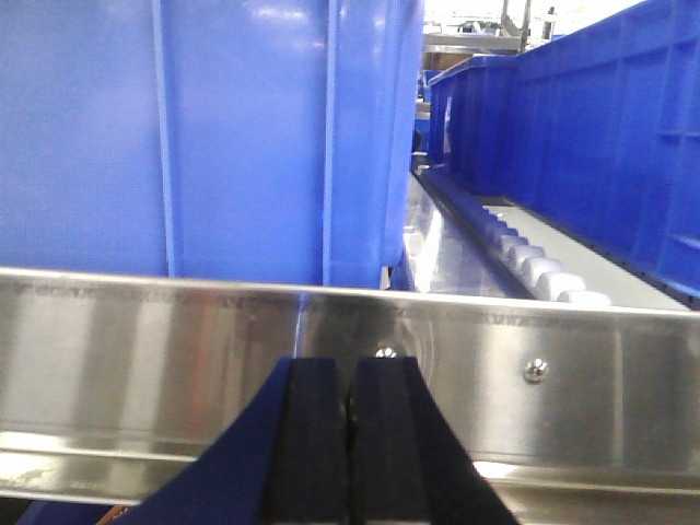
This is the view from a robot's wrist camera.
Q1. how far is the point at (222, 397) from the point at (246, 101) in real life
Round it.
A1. Approximately 12 centimetres.

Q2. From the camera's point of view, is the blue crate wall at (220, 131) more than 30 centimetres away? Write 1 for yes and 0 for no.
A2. 0

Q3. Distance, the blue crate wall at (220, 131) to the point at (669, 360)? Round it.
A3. Approximately 20 centimetres.

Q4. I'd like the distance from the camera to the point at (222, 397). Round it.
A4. Approximately 23 centimetres.

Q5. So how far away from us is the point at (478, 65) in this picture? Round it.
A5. Approximately 68 centimetres.

